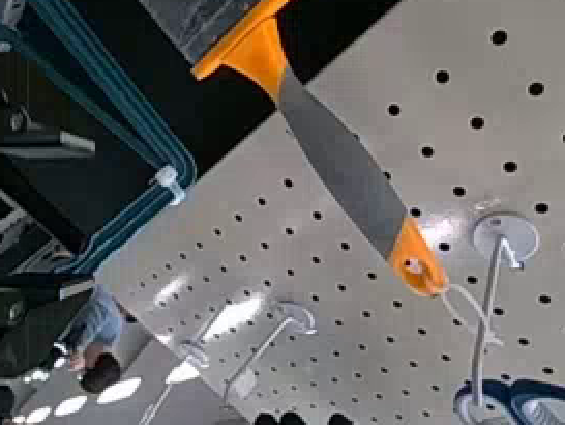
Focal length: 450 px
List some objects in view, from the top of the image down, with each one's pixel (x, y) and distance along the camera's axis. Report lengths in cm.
metal pegboard hook: [510, 239]; 26.3 cm
metal pegboard hook: [296, 318]; 37.3 cm

